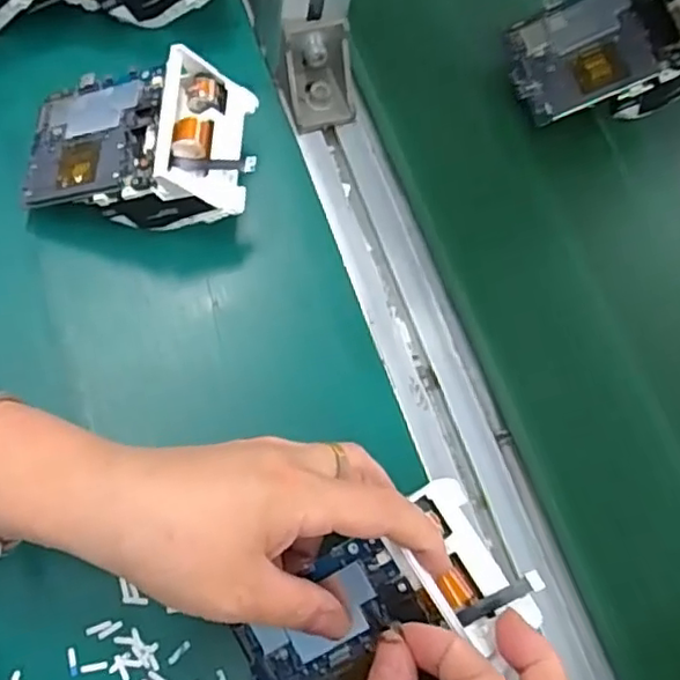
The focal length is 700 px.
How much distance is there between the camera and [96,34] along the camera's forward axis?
398 millimetres

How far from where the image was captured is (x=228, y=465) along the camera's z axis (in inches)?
9.92

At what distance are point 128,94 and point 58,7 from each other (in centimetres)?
10.1

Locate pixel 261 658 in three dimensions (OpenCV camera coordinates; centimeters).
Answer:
(-3.4, 13.6, 29.1)

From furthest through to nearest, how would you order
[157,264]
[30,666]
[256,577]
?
[157,264] → [30,666] → [256,577]

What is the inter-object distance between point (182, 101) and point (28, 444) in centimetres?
19.1

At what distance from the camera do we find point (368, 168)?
1.328 feet

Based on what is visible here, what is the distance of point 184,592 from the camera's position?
240 mm

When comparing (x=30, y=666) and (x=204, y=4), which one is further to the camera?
(x=204, y=4)

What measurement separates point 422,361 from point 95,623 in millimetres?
208

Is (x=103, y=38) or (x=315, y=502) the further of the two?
(x=103, y=38)

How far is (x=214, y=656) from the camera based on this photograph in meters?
0.304

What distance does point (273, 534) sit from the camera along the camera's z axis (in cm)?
24.8

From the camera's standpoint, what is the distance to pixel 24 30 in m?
0.395

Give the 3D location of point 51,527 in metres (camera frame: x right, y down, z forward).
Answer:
(-0.101, 0.066, 0.231)

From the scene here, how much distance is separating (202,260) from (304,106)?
107 millimetres

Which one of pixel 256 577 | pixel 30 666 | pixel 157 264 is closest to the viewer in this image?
pixel 256 577

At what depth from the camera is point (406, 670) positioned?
25.0cm

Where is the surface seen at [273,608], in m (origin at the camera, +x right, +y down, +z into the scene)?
(-0.025, 0.099, 0.253)

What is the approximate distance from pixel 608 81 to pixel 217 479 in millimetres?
312

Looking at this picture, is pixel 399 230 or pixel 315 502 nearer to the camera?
pixel 315 502

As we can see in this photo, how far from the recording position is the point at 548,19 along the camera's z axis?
1.387 ft

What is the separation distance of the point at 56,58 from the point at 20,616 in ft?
0.996
